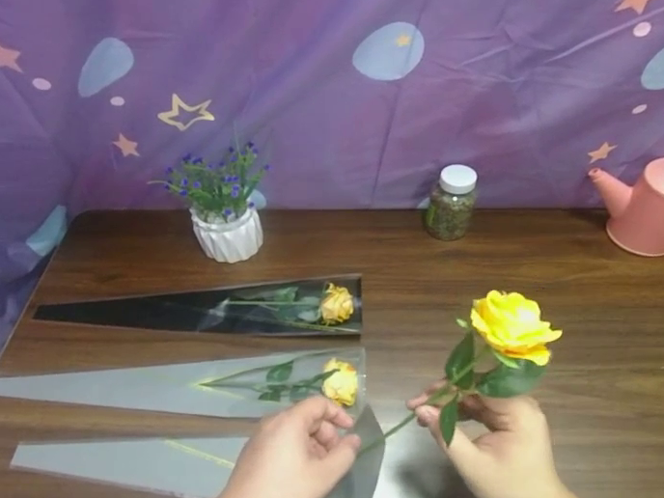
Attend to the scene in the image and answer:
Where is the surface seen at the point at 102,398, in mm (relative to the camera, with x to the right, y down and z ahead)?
(-265, 192, 542)

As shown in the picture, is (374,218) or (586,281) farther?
(374,218)

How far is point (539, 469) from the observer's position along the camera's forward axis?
32.5cm

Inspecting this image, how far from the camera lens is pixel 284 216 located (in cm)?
74.9

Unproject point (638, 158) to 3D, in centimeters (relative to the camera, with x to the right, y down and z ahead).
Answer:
(40.7, -13.3, 63.2)

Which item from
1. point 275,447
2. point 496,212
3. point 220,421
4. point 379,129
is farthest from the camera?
point 496,212

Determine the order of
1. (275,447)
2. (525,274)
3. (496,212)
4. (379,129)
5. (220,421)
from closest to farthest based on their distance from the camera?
(275,447)
(220,421)
(379,129)
(525,274)
(496,212)

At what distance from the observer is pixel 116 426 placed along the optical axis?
52.0cm

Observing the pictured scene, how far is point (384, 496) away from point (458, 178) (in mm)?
429

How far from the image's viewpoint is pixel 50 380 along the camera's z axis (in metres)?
0.560

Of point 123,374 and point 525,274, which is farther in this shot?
point 525,274

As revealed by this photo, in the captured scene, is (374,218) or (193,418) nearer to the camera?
(193,418)

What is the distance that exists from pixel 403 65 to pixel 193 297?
0.405m

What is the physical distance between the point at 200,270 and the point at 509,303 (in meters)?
0.484

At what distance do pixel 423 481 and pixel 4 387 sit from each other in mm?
499

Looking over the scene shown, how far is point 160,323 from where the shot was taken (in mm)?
610

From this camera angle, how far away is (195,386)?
0.544 metres

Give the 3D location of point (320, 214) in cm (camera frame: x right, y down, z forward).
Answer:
(-1.7, -5.9, 74.4)

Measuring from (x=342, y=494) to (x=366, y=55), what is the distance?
19.15 inches

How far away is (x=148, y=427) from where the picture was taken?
0.517 meters

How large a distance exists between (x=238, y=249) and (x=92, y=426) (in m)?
0.293

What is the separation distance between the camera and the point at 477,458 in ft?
1.103

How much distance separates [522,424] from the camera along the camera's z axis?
324 mm
